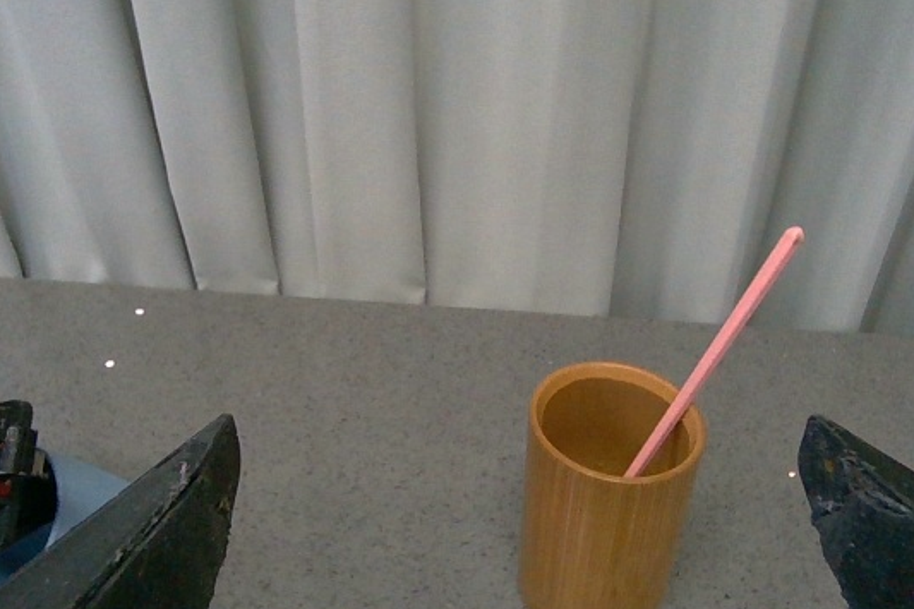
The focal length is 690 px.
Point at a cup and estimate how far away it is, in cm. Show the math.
Location: (599, 529)
Edge pixels: (525, 485), (681, 527)
Span in the image = √((681 - 525)² + (527 - 485)²) = 162 px
Physical span ≈ 7.4 cm
Depth = focal length · physical span / span in the image = 690 · 7.4 / 162 = 31.5 cm
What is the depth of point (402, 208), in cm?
59.0
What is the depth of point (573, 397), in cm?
35.8
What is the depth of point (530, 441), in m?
0.33
